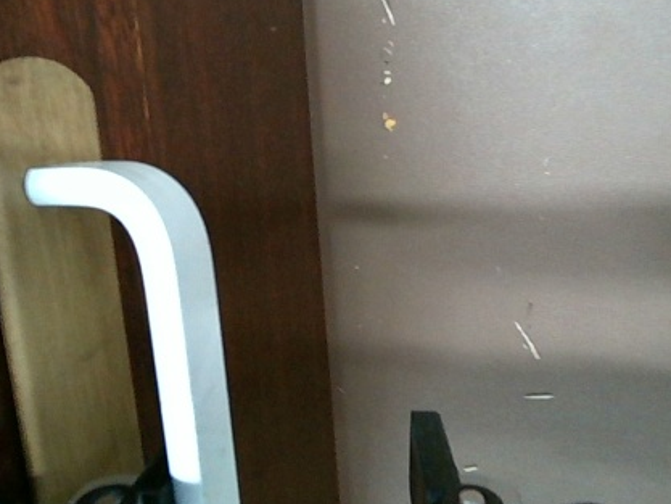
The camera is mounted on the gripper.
How far is the dark drawer at 74,24 from where the picture was taken? Reply in plain English.
Estimated at 13.2 cm.
farther from camera: the spot at pixel 319,303 or the white handle at 179,347? Reply in plain English.
That's the spot at pixel 319,303.
How far would I have to move to get from the white handle at 179,347 to the dark drawer at 74,24 in a straight line? Reply in plain English.
Roughly 7.5 cm.
Is the spot at pixel 655,253 set back farther from the camera than the spot at pixel 473,332?
No
Could you estimate how much farther the spot at pixel 472,173 is from the camera than the spot at pixel 2,139? Reply in plain English.
12.5 cm.
From where this photo was taken, how far away is the spot at pixel 200,271? Reply in plain English.
About 11.2 cm from the camera.
20 cm — is the spot at pixel 337,321 closer than that to the camera?
No
